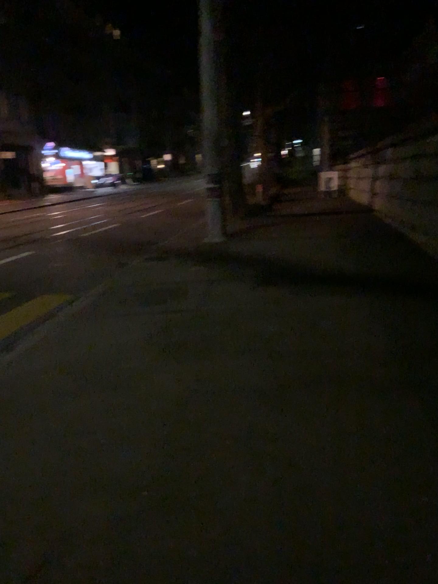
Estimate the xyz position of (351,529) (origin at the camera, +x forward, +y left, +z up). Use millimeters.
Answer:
(2146, -589, -1077)

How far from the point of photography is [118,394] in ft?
12.3

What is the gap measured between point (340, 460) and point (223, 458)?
646mm

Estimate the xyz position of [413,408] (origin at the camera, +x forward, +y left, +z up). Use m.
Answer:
(3.18, -1.28, -0.80)

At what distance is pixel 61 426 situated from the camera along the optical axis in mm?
3320

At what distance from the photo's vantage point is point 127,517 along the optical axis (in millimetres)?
2322

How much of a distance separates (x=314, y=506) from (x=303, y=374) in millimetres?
1564

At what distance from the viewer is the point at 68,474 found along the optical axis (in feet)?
8.98

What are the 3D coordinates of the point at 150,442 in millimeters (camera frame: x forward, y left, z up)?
(3006, 418, -972)

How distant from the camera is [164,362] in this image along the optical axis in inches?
170

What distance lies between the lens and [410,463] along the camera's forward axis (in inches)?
103

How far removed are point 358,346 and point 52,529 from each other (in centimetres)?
293

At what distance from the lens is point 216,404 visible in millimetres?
3453

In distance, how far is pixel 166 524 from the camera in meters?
2.26

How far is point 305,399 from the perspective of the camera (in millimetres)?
3398

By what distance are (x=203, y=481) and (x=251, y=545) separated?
531mm
